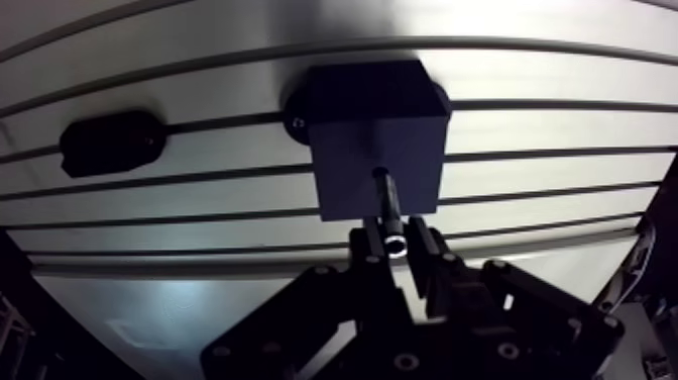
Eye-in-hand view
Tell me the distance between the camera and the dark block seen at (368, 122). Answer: 19.6 centimetres
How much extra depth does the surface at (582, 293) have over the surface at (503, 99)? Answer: 17.9 centimetres
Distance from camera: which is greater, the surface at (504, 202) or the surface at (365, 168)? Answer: the surface at (504, 202)
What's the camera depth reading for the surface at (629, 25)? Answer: 20.6 centimetres
